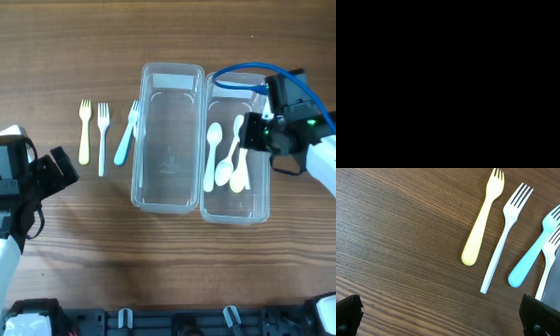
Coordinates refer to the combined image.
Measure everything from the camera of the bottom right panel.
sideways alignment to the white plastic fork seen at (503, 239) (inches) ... 3.6 to the right
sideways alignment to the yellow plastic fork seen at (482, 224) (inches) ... 2.3 to the right
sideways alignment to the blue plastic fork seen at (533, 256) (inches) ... 5.5 to the right
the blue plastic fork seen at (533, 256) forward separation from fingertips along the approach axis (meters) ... 0.145
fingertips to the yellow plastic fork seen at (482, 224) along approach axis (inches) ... 6.1
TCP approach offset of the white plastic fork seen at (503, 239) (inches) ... 6.0
